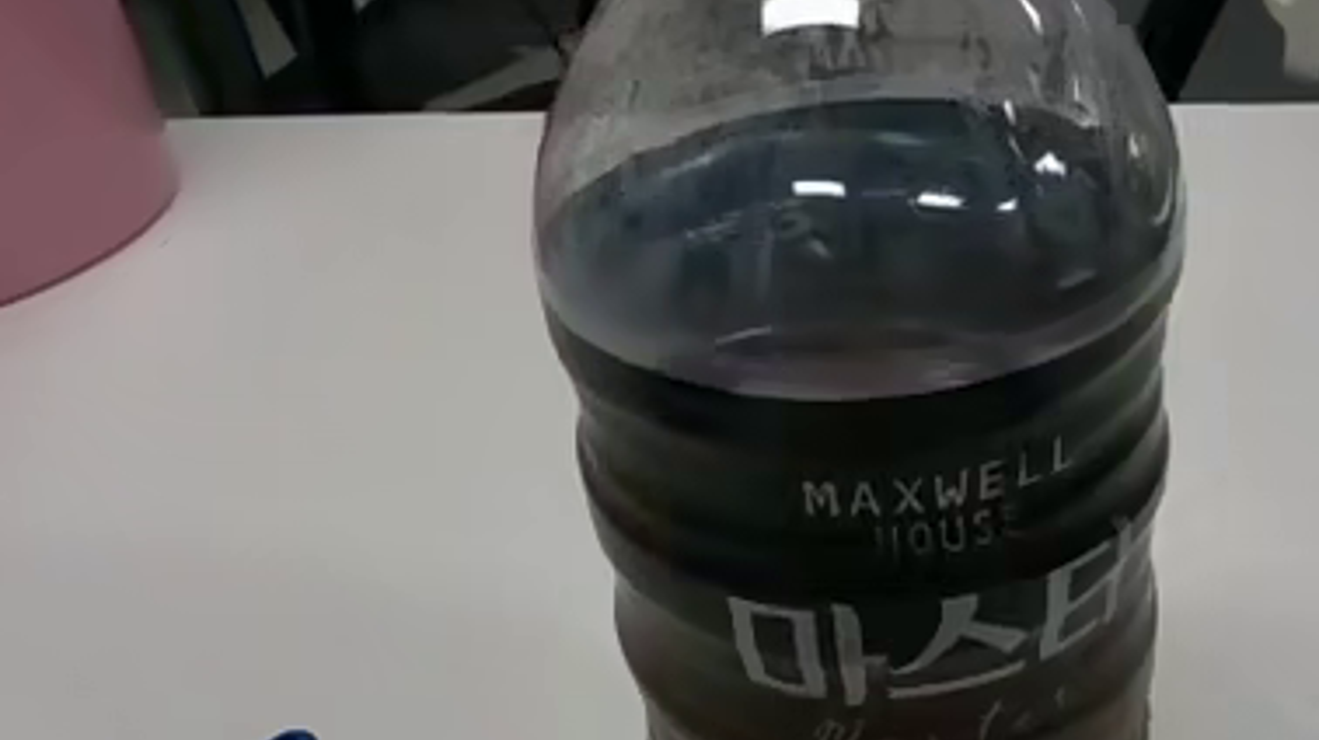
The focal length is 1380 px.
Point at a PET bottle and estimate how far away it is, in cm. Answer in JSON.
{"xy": [860, 396], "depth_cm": 12.1}
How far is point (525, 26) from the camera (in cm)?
290.9
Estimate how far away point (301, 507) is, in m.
0.313
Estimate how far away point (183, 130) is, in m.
0.518
